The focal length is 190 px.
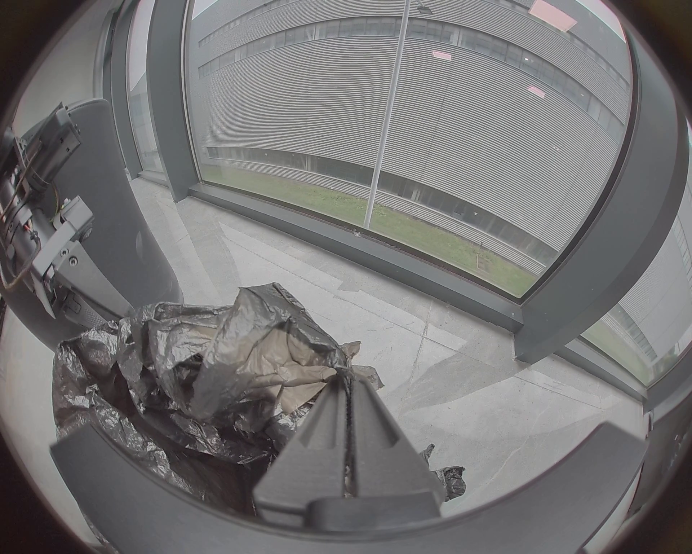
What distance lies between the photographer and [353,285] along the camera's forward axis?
40.7 cm

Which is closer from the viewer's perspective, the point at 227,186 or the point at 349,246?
the point at 349,246

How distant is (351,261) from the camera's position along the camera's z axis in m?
0.454

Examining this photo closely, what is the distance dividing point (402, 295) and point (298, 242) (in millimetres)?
303

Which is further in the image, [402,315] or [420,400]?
[402,315]

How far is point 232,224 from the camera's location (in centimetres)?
55.3

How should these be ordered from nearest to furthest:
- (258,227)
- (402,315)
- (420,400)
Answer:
(420,400) < (402,315) < (258,227)

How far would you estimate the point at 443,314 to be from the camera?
1.193 feet

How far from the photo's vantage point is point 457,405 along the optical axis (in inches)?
10.63

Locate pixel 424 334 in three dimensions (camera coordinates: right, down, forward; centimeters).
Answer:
(15.1, 11.0, 33.5)

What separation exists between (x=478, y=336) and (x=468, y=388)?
0.366ft

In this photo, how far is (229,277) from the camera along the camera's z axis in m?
0.414

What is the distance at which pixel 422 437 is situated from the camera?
241mm

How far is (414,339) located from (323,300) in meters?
0.196

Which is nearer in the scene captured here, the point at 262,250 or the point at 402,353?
the point at 402,353

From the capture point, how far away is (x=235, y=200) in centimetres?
58.8

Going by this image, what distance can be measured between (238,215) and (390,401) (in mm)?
695

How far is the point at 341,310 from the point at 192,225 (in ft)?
2.068

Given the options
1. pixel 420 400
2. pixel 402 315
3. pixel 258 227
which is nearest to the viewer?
pixel 420 400

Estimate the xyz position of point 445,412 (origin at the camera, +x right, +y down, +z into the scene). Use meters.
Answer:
(0.179, 0.240, 0.264)

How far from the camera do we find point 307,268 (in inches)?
17.22

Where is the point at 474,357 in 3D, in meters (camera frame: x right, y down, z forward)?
(0.251, 0.156, 0.303)

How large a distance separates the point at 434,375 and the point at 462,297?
0.168m
